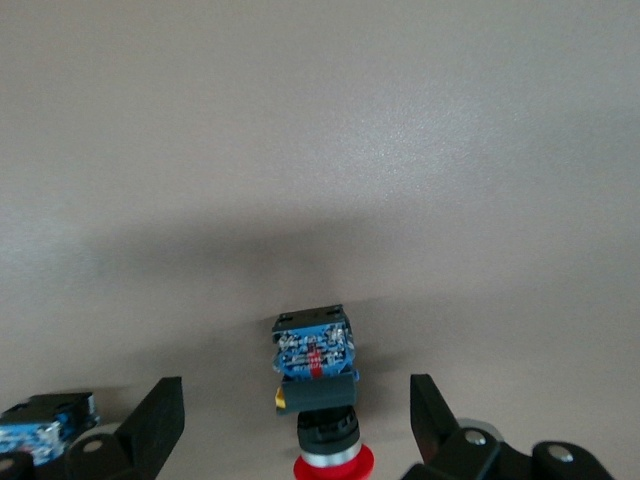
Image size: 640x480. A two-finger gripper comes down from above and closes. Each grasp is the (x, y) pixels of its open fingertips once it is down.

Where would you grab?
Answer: [[256, 360], [375, 340]]

